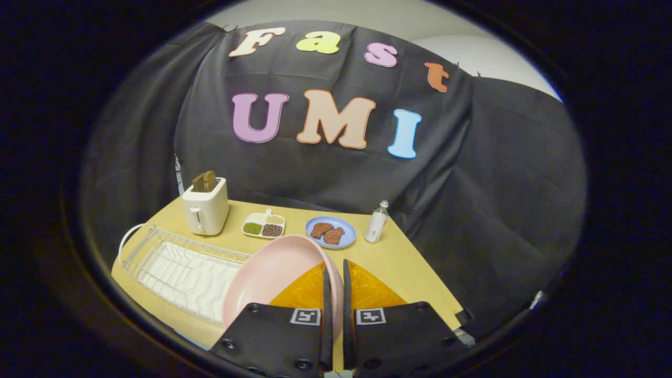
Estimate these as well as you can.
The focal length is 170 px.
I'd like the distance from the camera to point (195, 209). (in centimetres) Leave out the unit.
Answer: 40.6
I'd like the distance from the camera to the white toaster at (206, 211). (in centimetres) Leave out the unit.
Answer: 43.2
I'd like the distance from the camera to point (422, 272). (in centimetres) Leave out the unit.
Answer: 53.6
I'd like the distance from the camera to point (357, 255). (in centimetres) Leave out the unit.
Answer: 58.1
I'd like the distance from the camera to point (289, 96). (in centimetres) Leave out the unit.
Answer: 68.2
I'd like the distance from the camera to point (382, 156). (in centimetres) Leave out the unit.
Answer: 87.5
